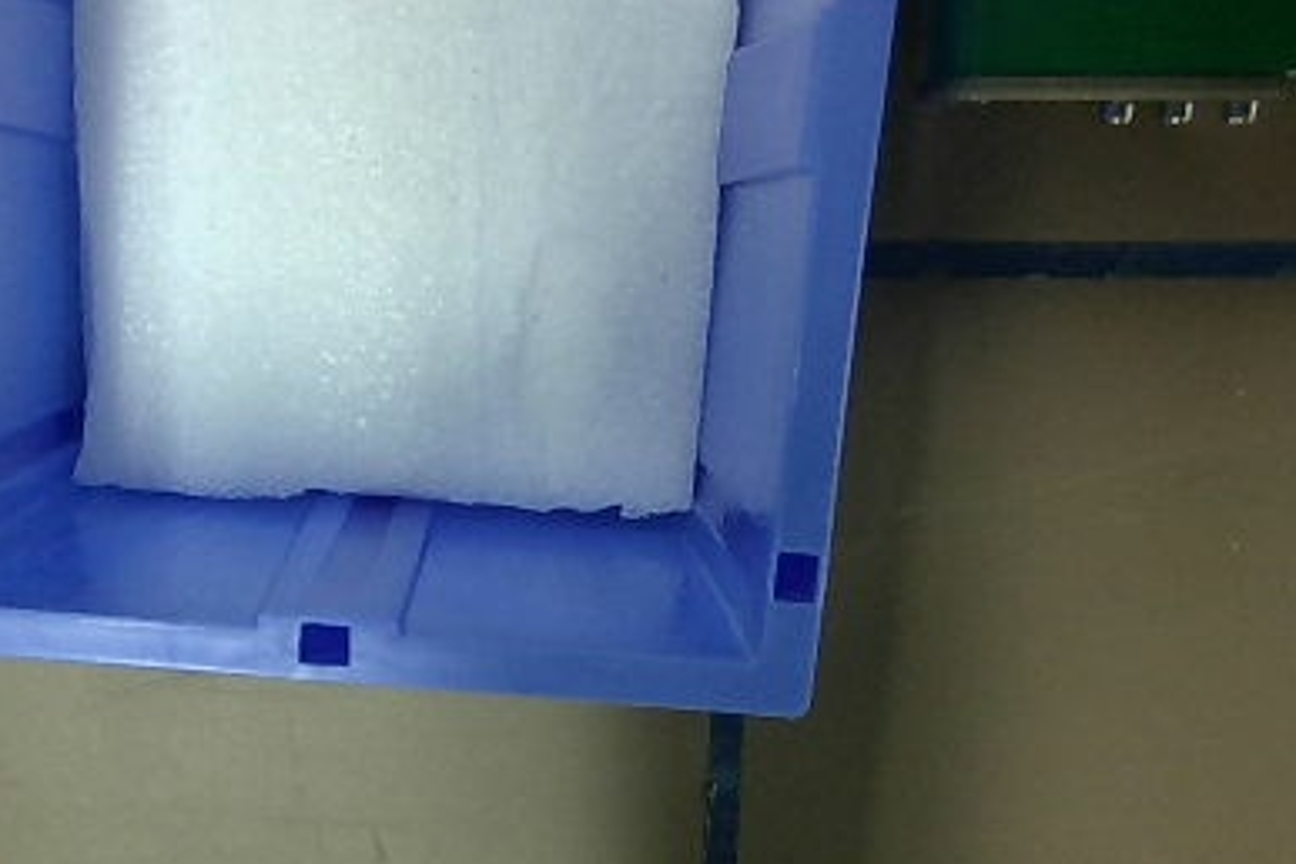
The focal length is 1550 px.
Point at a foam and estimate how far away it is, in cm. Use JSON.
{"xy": [403, 1], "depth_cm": 38.2}
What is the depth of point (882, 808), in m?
0.470
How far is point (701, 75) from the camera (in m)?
0.384
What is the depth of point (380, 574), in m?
0.359
